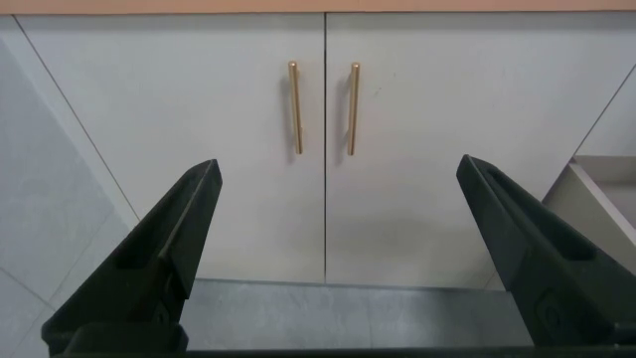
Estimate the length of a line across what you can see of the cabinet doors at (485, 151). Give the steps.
Actual size ≈ 39.9 cm
Endpoints: (327, 151), (574, 151)
Size in pixels = 574 - 327 = 247 px
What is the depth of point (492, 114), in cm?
47.2
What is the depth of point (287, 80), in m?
0.445
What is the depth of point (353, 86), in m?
0.427
